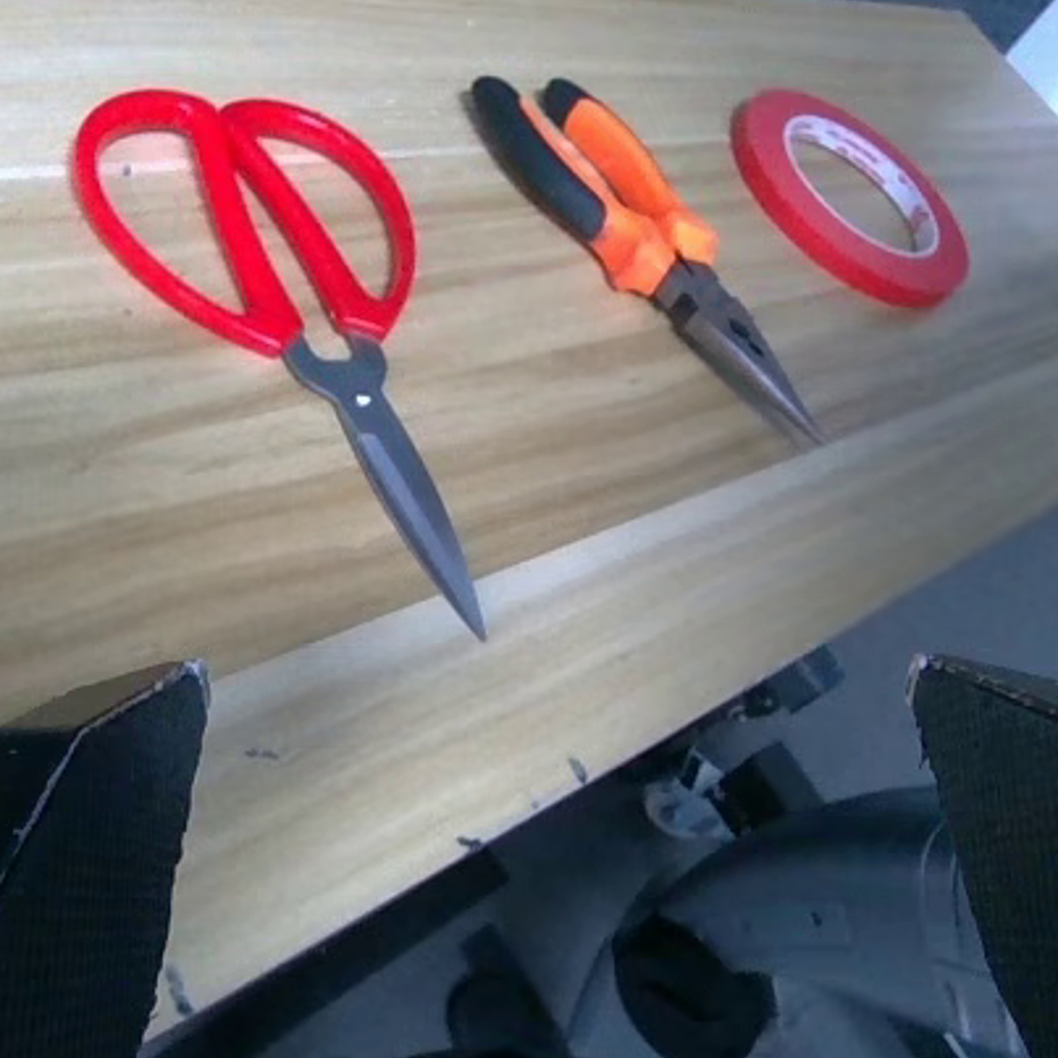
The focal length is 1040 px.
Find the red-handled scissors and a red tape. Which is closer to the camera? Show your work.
Red-handled scissors: pixel (224, 135), depth: about 27.6 cm
Red tape: pixel (778, 116), depth: about 43.5 cm
Compare the depths: 27.6 < 43.5
Closer: red-handled scissors
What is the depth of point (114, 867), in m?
0.08
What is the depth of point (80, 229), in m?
0.25
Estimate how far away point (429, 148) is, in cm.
33.1
